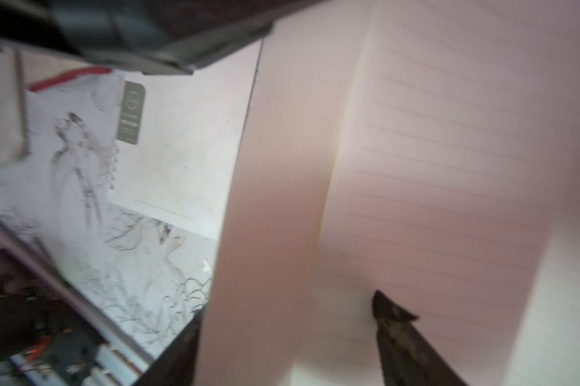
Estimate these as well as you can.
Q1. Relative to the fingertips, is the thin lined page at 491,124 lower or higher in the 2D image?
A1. Higher

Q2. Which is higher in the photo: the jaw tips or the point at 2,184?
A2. The point at 2,184

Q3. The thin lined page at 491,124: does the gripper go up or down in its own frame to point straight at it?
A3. Up

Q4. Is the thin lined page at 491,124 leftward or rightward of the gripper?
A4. Right

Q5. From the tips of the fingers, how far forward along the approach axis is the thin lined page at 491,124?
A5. 1.3 inches

